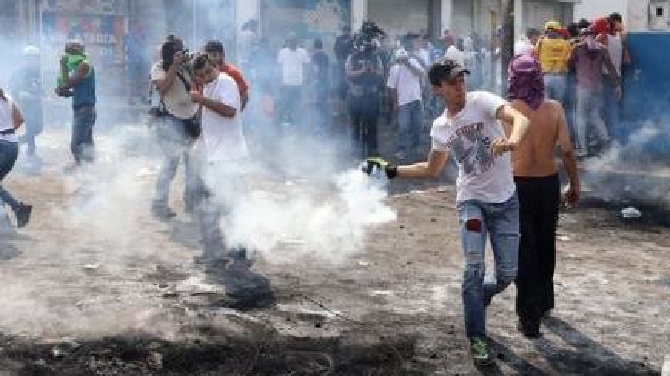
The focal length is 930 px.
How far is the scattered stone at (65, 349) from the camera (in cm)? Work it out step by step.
Edges: (52, 355), (77, 341)
Physical size: about 15.9 cm
Apparent size = sqrt((77 - 52)^2 + (355 - 341)^2) = 29 px
Depth = focal length * physical size / apparent size = 930 * 15.9 / 29 = 509.9 cm
